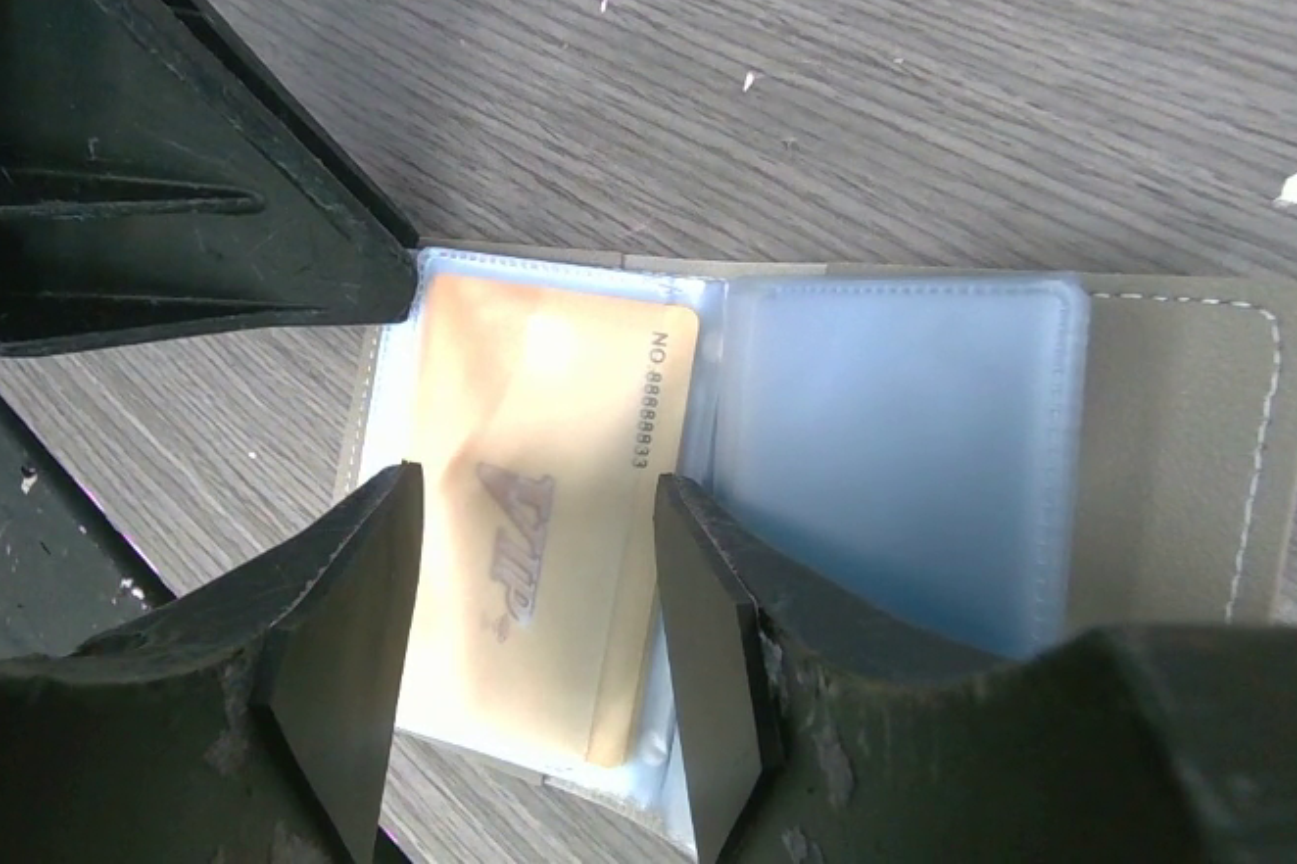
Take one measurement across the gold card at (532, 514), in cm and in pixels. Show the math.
True size ≈ 8.5 cm
Opposite edges: (500, 741), (564, 291)
Size in pixels = √((564 - 500)² + (741 - 291)²) = 455 px
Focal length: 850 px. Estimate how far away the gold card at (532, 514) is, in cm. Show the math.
Distance from the camera = focal length · true size / size in pixels = 850 · 8.5 / 455 = 15.9 cm
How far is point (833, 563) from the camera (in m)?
0.118
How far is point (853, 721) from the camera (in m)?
0.053
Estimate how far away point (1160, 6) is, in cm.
12.2
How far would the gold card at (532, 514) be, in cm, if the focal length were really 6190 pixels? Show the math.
Distance from the camera = focal length · true size / size in pixels = 6190 · 8.5 / 455 = 115.6 cm
